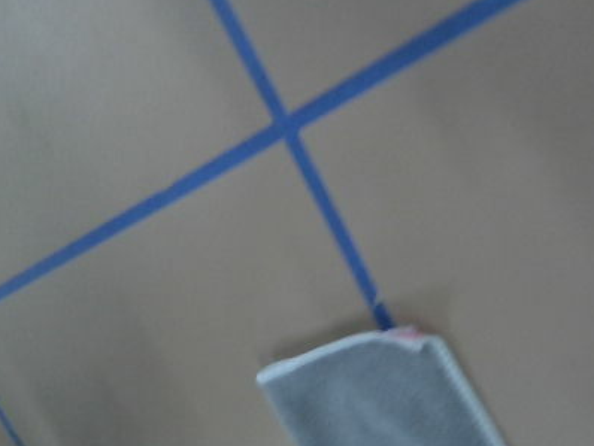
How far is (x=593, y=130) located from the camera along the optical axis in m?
0.293

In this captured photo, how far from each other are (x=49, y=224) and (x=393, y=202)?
262 mm

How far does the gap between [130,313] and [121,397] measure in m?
0.076

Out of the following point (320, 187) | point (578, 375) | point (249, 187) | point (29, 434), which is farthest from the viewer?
point (29, 434)

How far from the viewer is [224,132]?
0.397 metres

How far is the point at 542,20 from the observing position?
29.1 centimetres

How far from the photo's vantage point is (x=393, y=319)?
377 mm

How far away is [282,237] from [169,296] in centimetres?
10.5

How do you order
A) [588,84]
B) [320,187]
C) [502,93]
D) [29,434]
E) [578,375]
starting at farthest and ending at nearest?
[29,434] > [320,187] > [578,375] > [502,93] > [588,84]

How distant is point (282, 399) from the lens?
0.435 m

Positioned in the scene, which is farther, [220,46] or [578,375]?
[220,46]

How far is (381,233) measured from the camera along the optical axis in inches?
14.33

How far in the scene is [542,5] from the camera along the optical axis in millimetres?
290

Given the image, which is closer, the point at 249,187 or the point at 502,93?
the point at 502,93

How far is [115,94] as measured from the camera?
1.412ft

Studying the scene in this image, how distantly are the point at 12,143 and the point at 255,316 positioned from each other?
0.211 m

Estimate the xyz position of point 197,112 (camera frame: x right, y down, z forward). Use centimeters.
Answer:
(-5.6, -6.3, 40.3)

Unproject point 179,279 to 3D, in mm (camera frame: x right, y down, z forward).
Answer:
(-75, 37, 451)

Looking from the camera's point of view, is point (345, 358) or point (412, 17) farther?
point (345, 358)

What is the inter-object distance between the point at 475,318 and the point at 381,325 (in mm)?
56

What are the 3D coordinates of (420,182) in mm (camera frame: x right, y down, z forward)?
(62, -20, 343)

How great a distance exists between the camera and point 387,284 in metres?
0.372

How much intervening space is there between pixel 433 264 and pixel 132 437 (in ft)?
0.967
